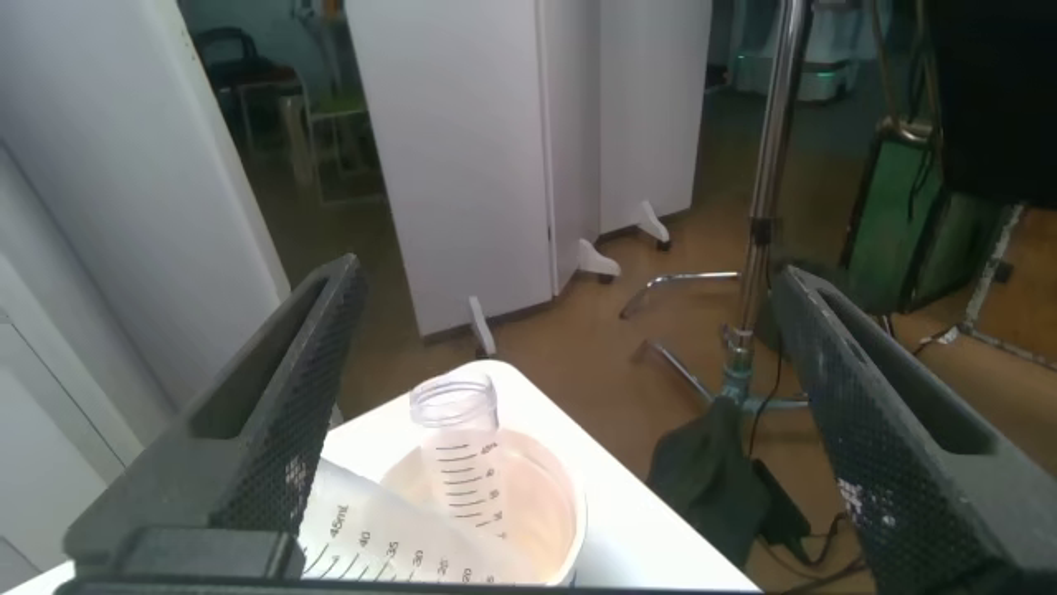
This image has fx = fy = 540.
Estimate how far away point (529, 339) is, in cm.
148.2
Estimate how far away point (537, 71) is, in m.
1.21
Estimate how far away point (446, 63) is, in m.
1.13
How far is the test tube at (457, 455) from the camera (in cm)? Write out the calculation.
True size ≈ 2.7 cm
Opposite edges: (423, 459), (499, 452)
Size in the image = √((499 − 423)² + (459 − 452)²) = 76 px
Distance = focal length × true size / size in the image = 540 × 2.7 / 76 = 19.2 cm
